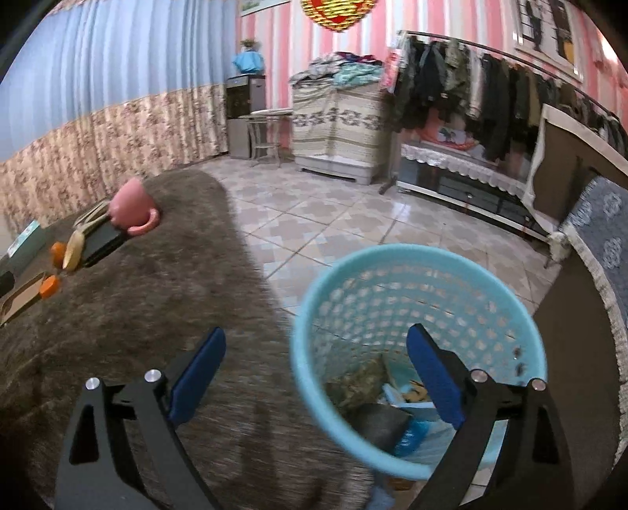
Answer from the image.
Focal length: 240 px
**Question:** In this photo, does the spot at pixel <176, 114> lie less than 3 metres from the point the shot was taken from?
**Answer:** Yes.

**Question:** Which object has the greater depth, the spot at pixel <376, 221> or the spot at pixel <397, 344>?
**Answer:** The spot at pixel <376, 221>.

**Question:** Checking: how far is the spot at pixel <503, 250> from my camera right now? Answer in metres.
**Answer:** 1.21 metres.

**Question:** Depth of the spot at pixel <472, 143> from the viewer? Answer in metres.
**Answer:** 1.54 metres.

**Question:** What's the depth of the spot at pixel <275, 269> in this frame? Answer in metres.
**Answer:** 1.03 metres.

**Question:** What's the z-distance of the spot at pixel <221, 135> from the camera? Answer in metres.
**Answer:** 2.56 metres.

